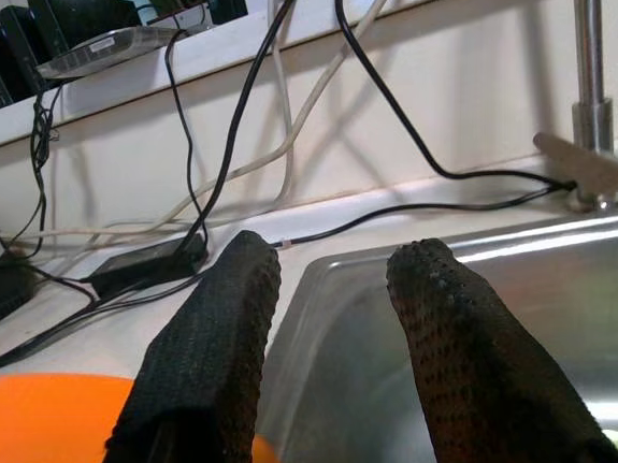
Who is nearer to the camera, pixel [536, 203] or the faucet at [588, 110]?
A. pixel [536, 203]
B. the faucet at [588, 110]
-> B
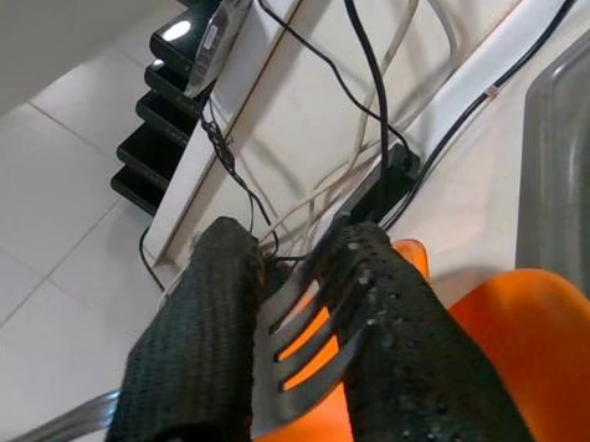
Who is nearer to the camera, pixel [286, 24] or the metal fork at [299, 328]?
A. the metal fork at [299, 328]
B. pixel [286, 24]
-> A
